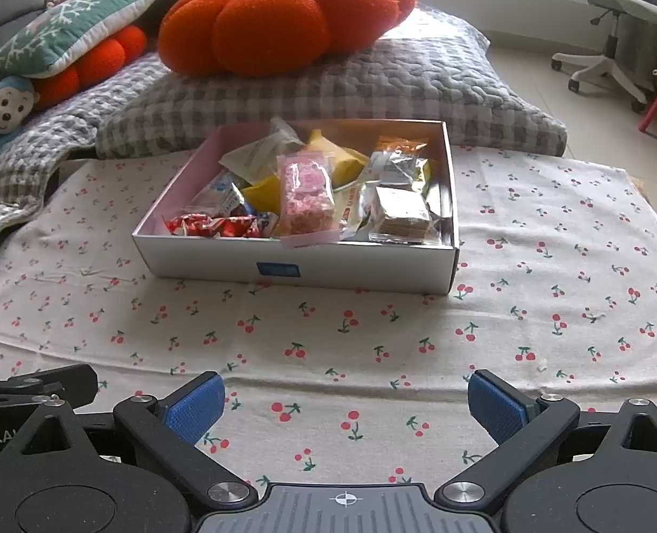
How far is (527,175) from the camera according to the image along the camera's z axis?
384mm

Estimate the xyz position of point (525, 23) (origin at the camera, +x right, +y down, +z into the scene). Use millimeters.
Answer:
(1077, -1375, 1737)

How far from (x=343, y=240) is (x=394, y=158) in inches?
4.62

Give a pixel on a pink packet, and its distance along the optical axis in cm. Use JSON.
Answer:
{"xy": [303, 199], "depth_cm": 27.4}

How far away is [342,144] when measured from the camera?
0.42 meters

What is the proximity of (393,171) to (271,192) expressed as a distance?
0.11m

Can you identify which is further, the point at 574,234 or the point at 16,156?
the point at 16,156

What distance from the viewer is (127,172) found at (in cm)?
48.7

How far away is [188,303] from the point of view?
308 millimetres

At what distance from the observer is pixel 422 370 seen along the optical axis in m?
0.24

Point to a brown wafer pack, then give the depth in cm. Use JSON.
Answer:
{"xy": [402, 215], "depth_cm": 26.1}

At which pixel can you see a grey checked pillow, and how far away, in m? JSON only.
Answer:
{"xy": [346, 91], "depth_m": 0.443}

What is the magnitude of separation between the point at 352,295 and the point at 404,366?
0.228 feet

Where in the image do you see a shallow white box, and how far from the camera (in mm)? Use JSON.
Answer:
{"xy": [218, 261], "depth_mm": 300}

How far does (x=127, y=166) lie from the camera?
0.50 meters

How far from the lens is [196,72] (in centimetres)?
47.1

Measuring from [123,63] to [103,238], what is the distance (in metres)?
0.55

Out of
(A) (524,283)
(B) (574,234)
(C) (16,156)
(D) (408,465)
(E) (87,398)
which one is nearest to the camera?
(E) (87,398)

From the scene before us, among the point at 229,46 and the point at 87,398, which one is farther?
the point at 229,46

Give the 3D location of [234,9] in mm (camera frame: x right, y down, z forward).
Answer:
(-114, -304, 393)

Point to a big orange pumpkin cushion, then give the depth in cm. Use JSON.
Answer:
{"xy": [281, 17], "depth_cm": 38.6}

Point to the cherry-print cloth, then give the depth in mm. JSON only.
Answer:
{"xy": [560, 284], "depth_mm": 278}

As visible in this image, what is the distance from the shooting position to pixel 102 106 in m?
0.57
